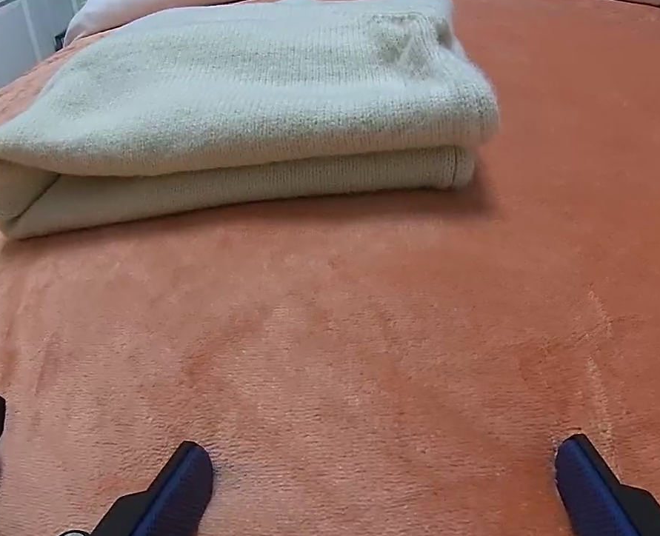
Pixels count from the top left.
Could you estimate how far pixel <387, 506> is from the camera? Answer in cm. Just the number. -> 9.5
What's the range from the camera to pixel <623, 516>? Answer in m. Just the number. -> 0.064
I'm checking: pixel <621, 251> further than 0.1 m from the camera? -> yes
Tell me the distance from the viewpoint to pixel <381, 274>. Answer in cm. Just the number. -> 15.1
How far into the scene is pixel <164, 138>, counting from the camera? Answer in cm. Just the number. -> 17.3
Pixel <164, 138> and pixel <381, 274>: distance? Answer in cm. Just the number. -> 10.3
